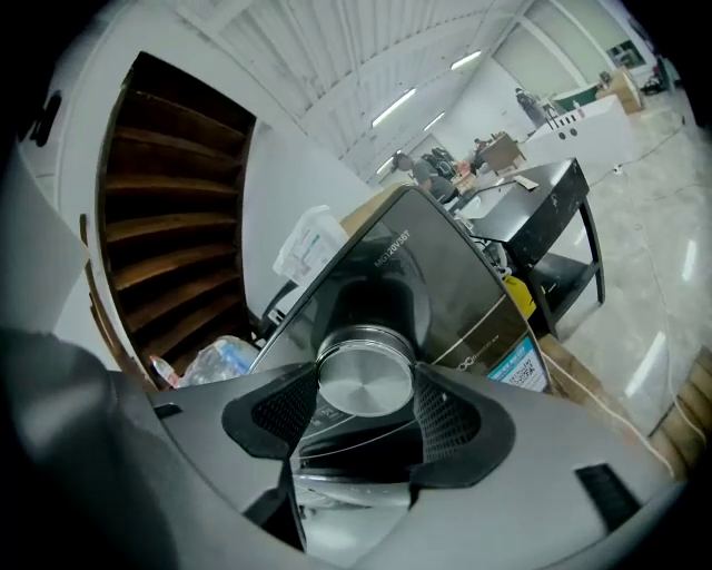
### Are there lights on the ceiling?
Yes, there are long, bright lights on the ceiling.

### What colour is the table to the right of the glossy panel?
The table is black.

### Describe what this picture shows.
A gripper's two dark jaws are around a round silver knob on a dark glossy panel, in a large white room with a wooden staircase on the left and people and tables in the background.

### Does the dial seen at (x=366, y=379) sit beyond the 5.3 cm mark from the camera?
yes

